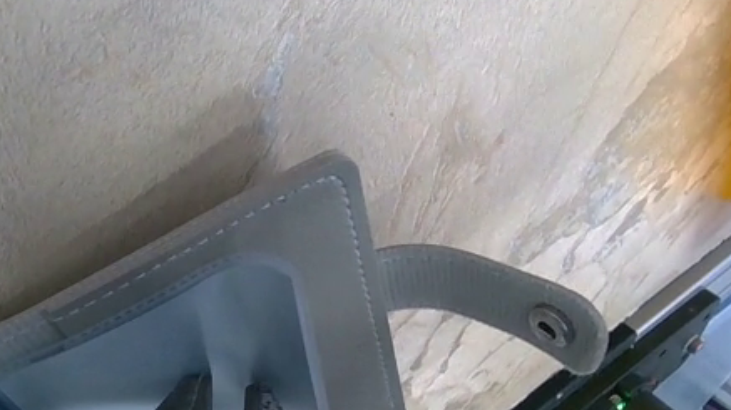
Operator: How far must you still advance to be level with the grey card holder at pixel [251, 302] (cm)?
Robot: 0.8
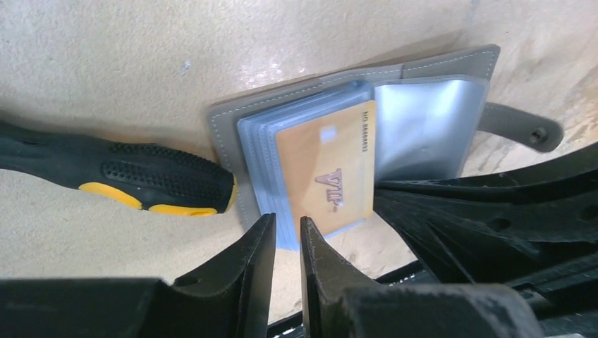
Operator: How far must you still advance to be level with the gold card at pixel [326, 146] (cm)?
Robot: 2.9
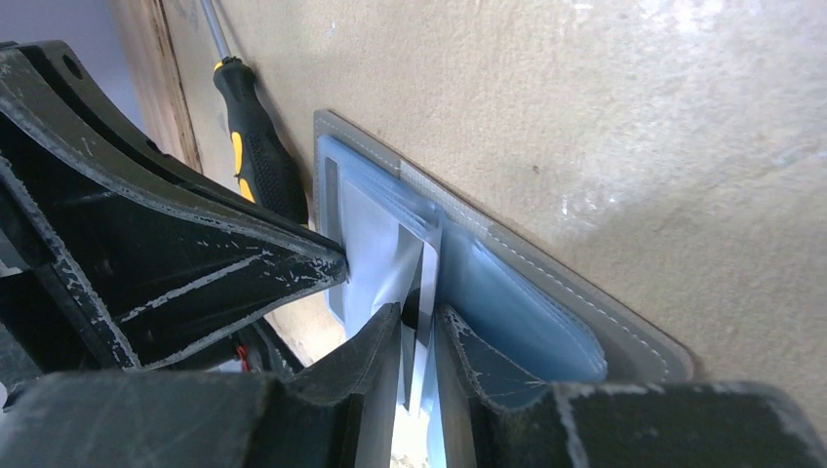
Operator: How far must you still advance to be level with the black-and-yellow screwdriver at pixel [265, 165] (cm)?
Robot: 8.4
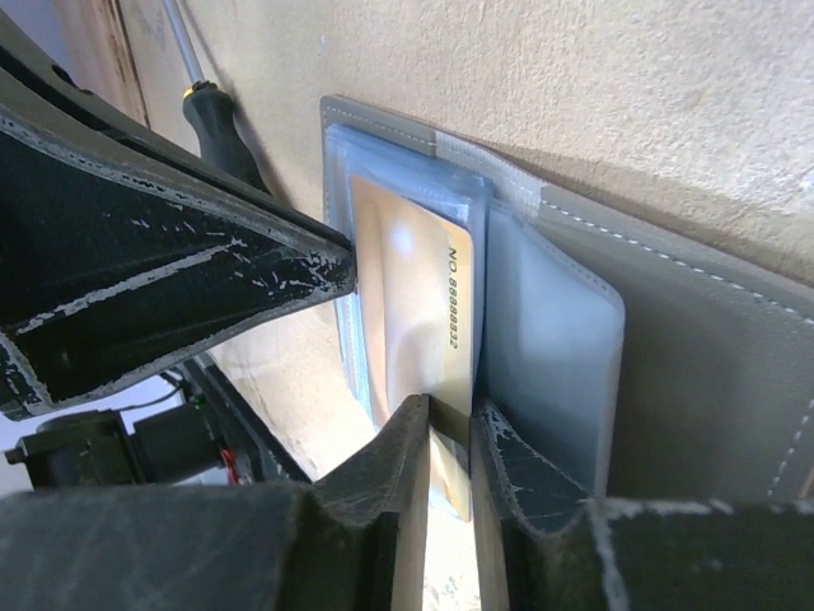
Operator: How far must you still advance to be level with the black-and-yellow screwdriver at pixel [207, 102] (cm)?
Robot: 13.9
